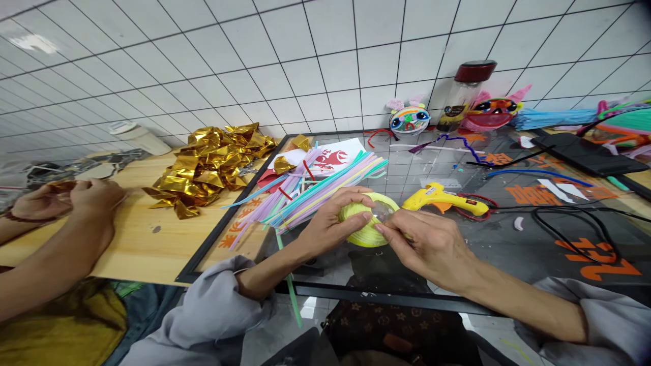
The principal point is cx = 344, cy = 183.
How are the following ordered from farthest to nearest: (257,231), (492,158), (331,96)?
(331,96) → (492,158) → (257,231)

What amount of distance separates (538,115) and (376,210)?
586 millimetres

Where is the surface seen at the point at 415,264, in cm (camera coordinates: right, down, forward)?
(6.9, 10.5, 15.5)

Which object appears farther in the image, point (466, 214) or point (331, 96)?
point (331, 96)

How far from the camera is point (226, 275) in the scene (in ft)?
0.676

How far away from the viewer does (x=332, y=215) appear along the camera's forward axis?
0.202m

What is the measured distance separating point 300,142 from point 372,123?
26.0 cm

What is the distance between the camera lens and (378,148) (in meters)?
0.640

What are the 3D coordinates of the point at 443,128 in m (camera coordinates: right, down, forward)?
(0.302, -0.219, 0.480)

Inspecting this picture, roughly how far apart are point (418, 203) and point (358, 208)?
5.56 inches

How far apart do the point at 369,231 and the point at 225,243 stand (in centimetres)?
29.8

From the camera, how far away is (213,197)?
1.300 feet

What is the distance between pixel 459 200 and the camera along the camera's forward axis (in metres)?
0.282

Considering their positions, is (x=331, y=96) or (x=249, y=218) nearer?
(x=249, y=218)

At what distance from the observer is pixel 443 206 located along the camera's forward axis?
288 mm

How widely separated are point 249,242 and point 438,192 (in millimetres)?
388

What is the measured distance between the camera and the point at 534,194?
301mm

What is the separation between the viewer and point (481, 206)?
0.871 ft

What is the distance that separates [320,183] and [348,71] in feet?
1.308

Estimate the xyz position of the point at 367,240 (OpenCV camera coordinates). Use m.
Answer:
(0.031, 0.100, 0.209)

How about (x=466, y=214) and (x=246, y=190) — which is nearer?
(x=466, y=214)

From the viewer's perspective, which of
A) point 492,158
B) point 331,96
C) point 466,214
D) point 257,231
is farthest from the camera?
point 331,96

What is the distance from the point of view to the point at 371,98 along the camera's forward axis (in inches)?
18.45
